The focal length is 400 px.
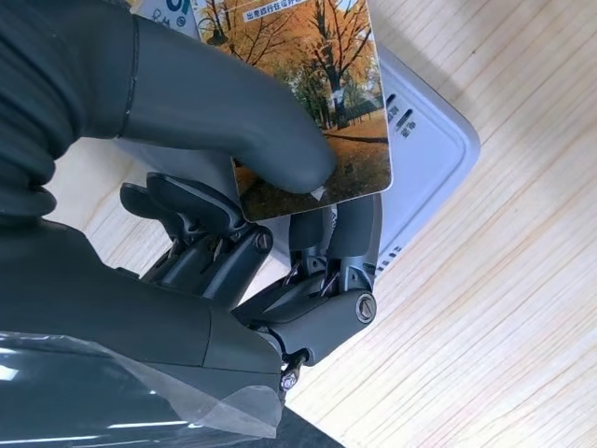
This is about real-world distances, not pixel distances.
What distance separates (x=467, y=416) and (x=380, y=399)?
5.2cm

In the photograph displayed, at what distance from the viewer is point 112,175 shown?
0.192 m

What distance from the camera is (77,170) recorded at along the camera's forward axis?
19.2 cm

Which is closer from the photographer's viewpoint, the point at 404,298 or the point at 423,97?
the point at 423,97

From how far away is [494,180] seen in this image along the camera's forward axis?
18.0 centimetres

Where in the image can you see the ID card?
[331,103]

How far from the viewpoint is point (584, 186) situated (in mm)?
178

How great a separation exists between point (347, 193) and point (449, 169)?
58 millimetres

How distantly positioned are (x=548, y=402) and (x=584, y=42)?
0.610 feet

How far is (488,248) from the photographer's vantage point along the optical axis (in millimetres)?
190

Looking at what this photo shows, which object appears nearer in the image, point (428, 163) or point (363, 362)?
point (428, 163)

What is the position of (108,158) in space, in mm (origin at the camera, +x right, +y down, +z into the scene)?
(-86, -30, 189)

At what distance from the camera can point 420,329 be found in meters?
0.205

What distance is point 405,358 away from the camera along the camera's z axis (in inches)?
8.26

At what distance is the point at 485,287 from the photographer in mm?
196

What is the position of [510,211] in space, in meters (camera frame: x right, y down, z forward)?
(0.101, -0.006, 0.184)

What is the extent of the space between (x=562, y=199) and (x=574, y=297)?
5.4 cm

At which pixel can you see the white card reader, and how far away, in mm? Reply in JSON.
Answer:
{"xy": [429, 155], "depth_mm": 158}
